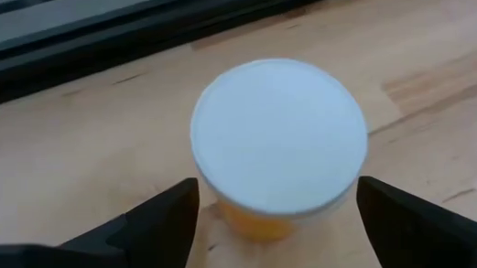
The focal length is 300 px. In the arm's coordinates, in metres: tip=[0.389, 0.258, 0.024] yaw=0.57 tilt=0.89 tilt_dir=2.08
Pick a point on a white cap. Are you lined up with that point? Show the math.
White cap: at (281, 173)
Spot straight below the gripper: (281, 190)
Error right in the image ≈ -0.004 m
Error up in the image ≈ -0.004 m
Image right, in the arm's axes = (cos(yaw), sin(yaw)) = (cos(0.57), sin(0.57)) = (0.842, 0.540)
Image up, in the arm's axes = (-sin(yaw), cos(yaw)) = (-0.540, 0.842)
Move = error right · image right + error up · image up = -0.004 · (0.842, 0.540) + (-0.004) · (-0.540, 0.842) = (-0.001, -0.006) m
Goal = tip + move = (0.389, 0.258) + (-0.001, -0.006) = (0.388, 0.252) m
Length of the move = √((-0.001)² + (-0.006)²) = 0.006 m
Lined up (within 0.02 m)? 0.006 < 0.02, so yes
